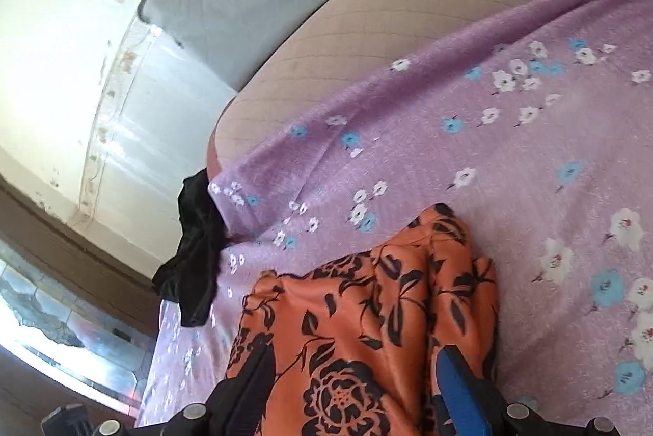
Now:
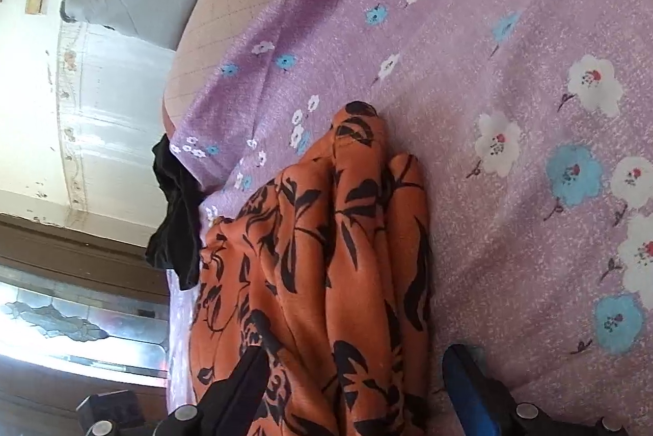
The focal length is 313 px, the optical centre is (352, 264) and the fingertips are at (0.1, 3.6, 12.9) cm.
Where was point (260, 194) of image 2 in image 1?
[350, 262]
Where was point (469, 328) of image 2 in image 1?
[527, 386]
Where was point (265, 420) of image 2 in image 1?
out of view
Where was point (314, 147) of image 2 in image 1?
[405, 233]
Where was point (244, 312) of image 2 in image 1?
[320, 362]
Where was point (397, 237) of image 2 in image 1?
[479, 318]
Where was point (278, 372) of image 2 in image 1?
[370, 414]
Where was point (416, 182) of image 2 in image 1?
[493, 280]
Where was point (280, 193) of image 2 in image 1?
[377, 266]
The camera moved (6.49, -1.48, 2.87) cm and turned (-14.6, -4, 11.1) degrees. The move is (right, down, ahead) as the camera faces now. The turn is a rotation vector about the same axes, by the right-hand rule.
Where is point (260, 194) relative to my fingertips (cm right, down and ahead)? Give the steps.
Same point in image 1: (350, 262)
Lens distortion: small
With the camera's turn undone = (350, 262) rotated by (14.6, 4, -11.1) degrees = (364, 179)
Parallax in x = 364 - 260 = 104 px
Pixels from centre = 364 - 352 = 12 px
Depth = (focal length * move right - pixels from centre * move ahead) / parallax = (313 * 6.49 - 12 * 2.87) / 104 = (2031.37 - 34.44) / 104 = 1996.93 / 104 = 19.2 cm
Right of the camera ~ -6.0 cm
Down from the camera ~ -4.5 cm
From the fingertips = (right, down, depth) - fingertips = (-6.0, -4.5, 19.2) - (0.1, 3.6, 12.9) = (-6.1, -8.1, 6.3) cm
Between the fingers? no
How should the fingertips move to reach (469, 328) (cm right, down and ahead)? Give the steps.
Same point in image 1: (527, 386)
Lens distortion: too large to triangulate
Estimated depth ~ 11.0 cm
Right of the camera ~ 4.4 cm
Down from the camera ~ 2.4 cm
From the fingertips = (right, down, depth) - fingertips = (4.4, 2.4, 11.0) - (0.1, 3.6, 12.9) = (4.3, -1.2, -1.9) cm
Between the fingers? maybe
